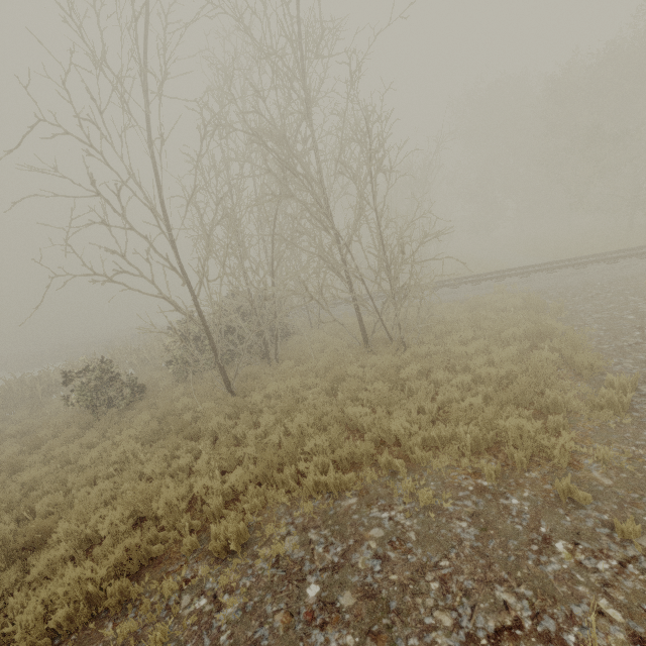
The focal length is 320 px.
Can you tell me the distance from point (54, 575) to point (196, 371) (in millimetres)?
9097

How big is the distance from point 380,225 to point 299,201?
277 cm

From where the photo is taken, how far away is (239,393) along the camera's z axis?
10.8 m

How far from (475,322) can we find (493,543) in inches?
330

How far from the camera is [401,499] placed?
5.05 m

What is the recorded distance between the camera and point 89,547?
227 inches

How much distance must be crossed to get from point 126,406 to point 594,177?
2755 cm

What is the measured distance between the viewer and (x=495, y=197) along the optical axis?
108 ft

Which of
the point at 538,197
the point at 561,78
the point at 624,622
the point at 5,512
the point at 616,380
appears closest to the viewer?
the point at 624,622

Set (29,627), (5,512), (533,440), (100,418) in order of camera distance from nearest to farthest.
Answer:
(29,627), (533,440), (5,512), (100,418)

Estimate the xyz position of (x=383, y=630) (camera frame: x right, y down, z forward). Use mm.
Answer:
(634, 3247, 3412)

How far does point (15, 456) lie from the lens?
30.5ft

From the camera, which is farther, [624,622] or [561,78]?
[561,78]

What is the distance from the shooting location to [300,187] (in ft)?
36.9

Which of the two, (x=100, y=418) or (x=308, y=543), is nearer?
(x=308, y=543)

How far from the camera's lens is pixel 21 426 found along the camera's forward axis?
12.2m

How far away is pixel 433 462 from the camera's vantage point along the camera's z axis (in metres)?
5.50

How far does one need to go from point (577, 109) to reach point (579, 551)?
27623mm

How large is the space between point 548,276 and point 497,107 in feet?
90.4

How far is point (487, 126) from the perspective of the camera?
33.4m

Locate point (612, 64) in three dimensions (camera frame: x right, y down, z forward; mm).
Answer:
(16577, -14841, 18516)

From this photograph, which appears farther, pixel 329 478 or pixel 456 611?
pixel 329 478

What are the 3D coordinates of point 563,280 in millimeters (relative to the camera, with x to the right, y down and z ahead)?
(10068, -1794, 13508)
